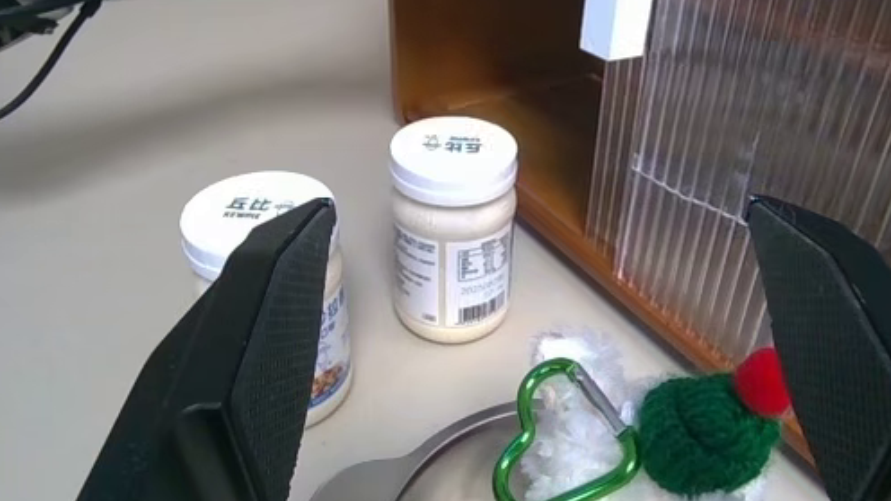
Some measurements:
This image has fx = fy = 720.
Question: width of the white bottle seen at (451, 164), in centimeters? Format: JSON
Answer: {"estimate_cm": 5.0}

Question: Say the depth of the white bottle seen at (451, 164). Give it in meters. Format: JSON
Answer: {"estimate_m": 0.296}

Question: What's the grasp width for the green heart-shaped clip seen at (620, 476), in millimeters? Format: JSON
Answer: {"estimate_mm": 41}

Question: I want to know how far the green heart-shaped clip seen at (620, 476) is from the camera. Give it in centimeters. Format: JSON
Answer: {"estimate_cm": 18.8}

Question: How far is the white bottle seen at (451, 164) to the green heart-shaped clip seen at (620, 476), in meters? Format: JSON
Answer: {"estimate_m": 0.146}

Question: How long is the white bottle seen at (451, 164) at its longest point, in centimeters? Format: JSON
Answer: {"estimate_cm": 10.2}

